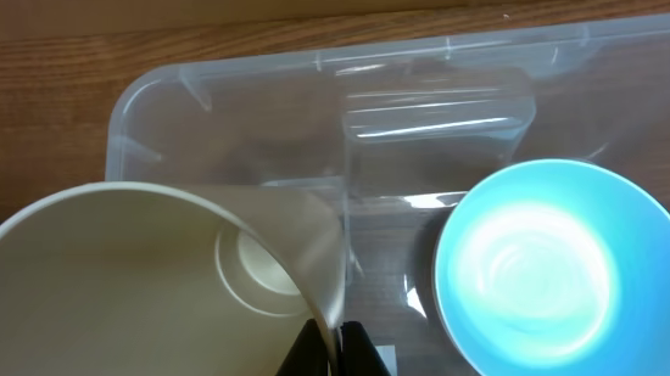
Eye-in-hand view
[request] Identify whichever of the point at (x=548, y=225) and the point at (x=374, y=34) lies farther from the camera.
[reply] The point at (x=374, y=34)
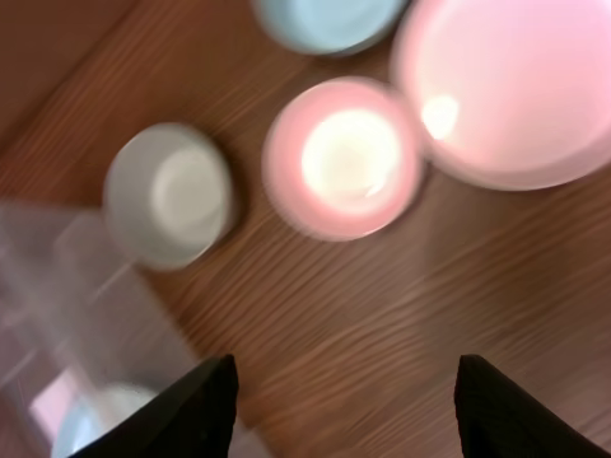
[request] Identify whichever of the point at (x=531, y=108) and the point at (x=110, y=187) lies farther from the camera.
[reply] The point at (x=110, y=187)
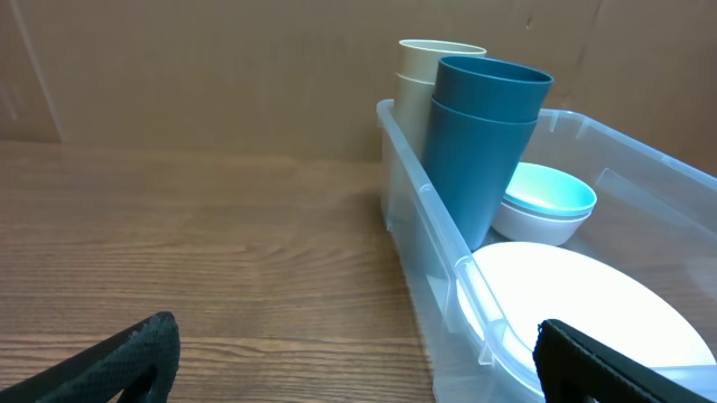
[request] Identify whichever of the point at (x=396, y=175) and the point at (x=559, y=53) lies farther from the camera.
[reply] The point at (x=559, y=53)
